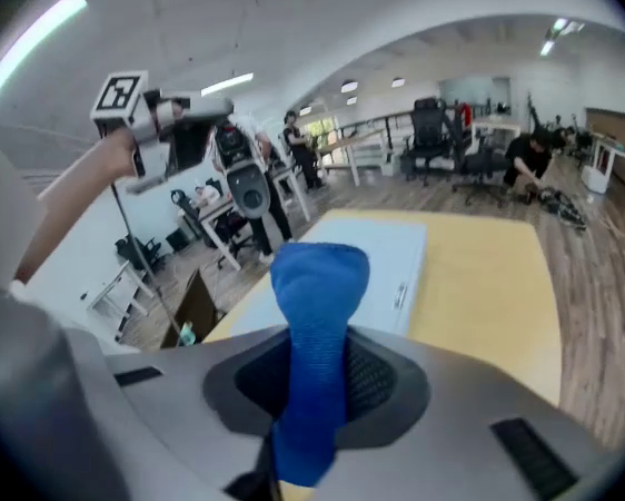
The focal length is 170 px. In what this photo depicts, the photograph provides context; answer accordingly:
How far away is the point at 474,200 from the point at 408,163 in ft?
4.607

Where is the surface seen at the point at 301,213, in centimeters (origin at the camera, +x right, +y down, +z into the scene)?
(-17.6, -60.7, 268.8)

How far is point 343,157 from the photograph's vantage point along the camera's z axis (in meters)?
4.136

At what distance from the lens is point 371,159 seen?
10.731ft

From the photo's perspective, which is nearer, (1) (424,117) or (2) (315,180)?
(1) (424,117)

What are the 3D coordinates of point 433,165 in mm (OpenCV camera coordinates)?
(1989, -1394, 2179)

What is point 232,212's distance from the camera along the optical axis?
2056 mm

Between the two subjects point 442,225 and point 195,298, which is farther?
point 195,298

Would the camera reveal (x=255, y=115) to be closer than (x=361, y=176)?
No

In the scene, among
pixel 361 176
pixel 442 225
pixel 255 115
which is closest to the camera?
pixel 442 225

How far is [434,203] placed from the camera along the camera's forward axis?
1.621 m

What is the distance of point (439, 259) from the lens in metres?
0.305

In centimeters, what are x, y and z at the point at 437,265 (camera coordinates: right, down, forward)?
(26.1, 3.5, 30.0)

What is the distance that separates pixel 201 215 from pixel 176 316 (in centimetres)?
140.2

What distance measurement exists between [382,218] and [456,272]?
0.249 metres

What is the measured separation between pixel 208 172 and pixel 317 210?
3.580m

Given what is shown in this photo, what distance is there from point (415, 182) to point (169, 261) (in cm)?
549.7

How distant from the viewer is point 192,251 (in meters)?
3.275

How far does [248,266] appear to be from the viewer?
6.497ft

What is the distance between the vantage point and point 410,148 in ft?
6.667

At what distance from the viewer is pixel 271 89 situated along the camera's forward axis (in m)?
3.670

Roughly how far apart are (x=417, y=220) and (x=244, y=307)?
514 millimetres

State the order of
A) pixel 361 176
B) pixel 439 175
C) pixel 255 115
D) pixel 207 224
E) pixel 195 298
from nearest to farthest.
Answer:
pixel 195 298
pixel 207 224
pixel 439 175
pixel 361 176
pixel 255 115
